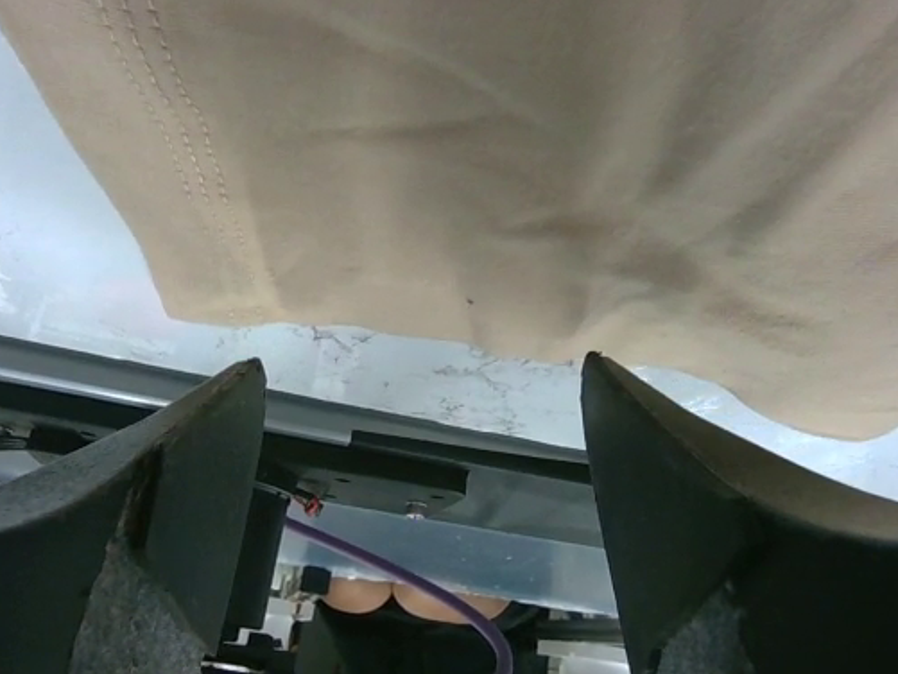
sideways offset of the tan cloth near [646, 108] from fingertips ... Right by 0.03 metres
